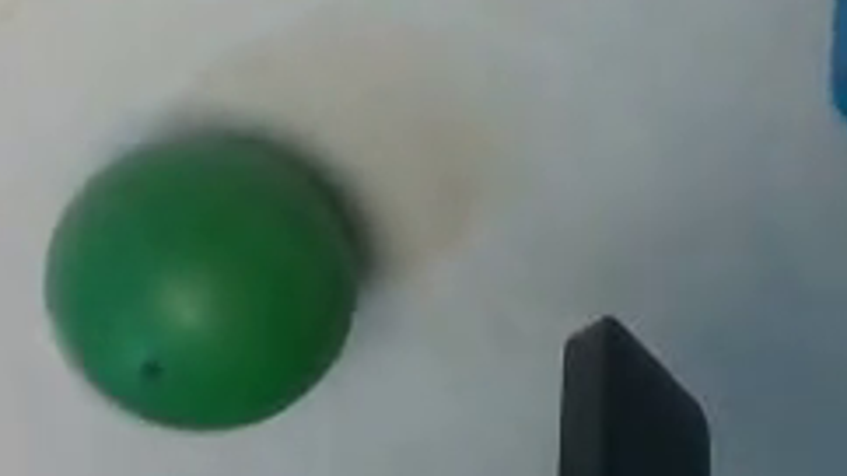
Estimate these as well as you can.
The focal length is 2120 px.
Toward which side of the image, left or right, must the green ball at pixel 204,267 move to be horizontally centred?
A. right
B. left
A
So the gripper opens to 7 cm. Is the green ball at pixel 204,267 narrow enough for it?
A. No
B. Yes
B
